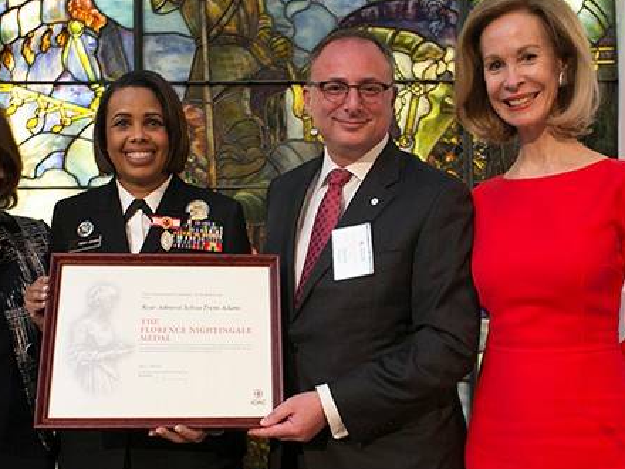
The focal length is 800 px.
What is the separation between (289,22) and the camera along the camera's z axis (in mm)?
3513

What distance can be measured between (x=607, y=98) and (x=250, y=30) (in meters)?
1.58

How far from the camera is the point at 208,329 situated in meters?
1.70

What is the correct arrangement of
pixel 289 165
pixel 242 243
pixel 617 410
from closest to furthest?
pixel 617 410, pixel 242 243, pixel 289 165

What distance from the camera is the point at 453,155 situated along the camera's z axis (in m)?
3.51

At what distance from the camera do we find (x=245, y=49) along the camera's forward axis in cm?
350

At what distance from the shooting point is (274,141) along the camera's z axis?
347 centimetres

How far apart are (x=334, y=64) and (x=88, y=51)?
6.46ft

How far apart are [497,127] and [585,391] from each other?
63 centimetres

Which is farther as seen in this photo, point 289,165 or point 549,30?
point 289,165

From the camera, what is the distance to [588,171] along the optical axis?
165cm

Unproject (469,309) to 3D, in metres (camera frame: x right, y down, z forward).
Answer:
(0.33, 0.16, 1.69)

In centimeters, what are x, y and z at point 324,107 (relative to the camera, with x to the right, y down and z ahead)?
(3, -29, 182)

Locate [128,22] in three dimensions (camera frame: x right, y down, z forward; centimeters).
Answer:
(-81, -93, 349)

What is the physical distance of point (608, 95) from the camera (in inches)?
139

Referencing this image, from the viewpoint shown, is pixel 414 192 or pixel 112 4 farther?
pixel 112 4

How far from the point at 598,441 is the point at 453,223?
518mm

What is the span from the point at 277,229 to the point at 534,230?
0.59 m

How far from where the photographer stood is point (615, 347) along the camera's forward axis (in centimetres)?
165

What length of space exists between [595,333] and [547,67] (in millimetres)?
555

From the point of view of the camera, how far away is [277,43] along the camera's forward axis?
3.50 metres

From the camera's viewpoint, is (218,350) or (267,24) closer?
(218,350)

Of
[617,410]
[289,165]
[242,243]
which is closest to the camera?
[617,410]
